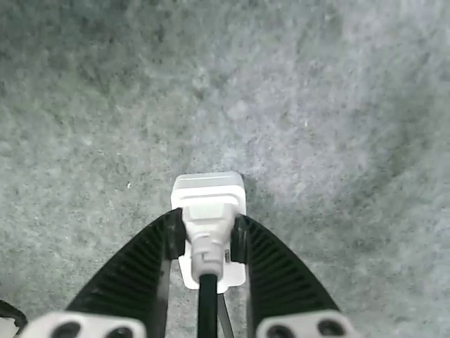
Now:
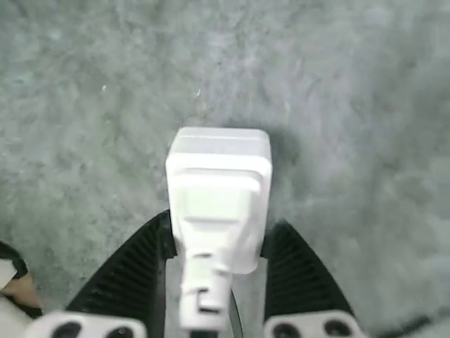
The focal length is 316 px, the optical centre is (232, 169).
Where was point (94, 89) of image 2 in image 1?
[116, 185]
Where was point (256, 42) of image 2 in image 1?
[269, 160]
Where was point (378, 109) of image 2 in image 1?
[375, 216]
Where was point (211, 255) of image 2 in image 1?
moved
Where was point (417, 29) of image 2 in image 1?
[412, 161]
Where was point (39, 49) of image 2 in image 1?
[66, 151]
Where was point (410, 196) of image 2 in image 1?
[400, 283]
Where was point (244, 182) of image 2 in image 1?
moved
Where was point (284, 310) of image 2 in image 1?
on the gripper
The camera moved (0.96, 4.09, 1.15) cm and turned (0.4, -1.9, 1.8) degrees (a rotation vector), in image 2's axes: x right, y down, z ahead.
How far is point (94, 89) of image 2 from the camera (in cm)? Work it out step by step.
Same point in image 1: (116, 185)
Lens distortion: small
Corrected for the turn = (116, 185) rotated by (-0.4, 1.9, -1.8) degrees = (128, 190)
Shift in y = 190 - 89 = 101 px
Pixels from centre = 190 - 169 = 21 px
Depth = (focal length × move down - pixels from centre × move ahead) / shift = (316 × 4.09 - 21 × 1.15) / 101 = (1292.44 - 24.15) / 101 = 1268.29 / 101 = 12.6 cm
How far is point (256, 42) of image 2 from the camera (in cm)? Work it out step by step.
Same point in image 1: (269, 160)
Lens distortion: small
Corrected for the turn = (269, 160) rotated by (-0.4, 1.9, -1.8) degrees = (279, 161)
Shift in y = 161 - 42 = 119 px
Pixels from centre = 161 - 169 = -8 px
Depth = (focal length × move down - pixels from centre × move ahead) / shift = (316 × 4.09 - (-8) × 1.15) / 119 = (1292.44 - (-9.2)) / 119 = 1301.64 / 119 = 10.9 cm
